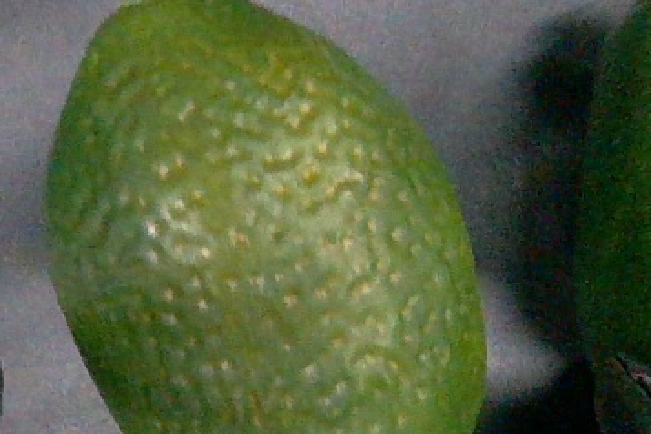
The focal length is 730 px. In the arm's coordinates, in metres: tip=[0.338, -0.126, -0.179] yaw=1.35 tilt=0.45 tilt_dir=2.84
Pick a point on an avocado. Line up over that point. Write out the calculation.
Avocado: pixel (268, 261)
Where the gripper would land: (296, 375)
Error right in the picture ~ -0.006 m
Error up in the picture ~ 0.019 m
Picture right, in the arm's axes = (cos(yaw), sin(yaw)) = (cos(1.35), sin(1.35)) = (0.219, 0.976)
Picture up, in the arm's axes = (-sin(yaw), cos(yaw)) = (-0.976, 0.219)
Move = error right * picture right + error up * picture up = -0.006 * (0.219, 0.976) + 0.019 * (-0.976, 0.219) = (-0.020, -0.002) m
Target = tip + move = (0.338, -0.126) + (-0.020, -0.002) = (0.318, -0.128) m
Length of the move = sqrt((-0.020)**2 + (-0.002)**2) = 0.02010 m
Lined up before the move (within 0.02 m)? 0.02010 >= 0.02, so no
